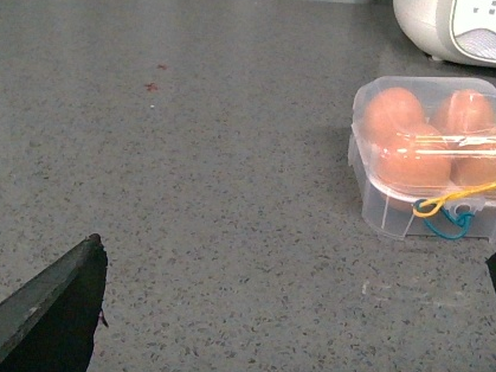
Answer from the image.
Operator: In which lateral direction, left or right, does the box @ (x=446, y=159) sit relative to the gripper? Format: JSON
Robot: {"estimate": "right"}
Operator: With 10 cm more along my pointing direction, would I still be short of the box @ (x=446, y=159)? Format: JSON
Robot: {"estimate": true}
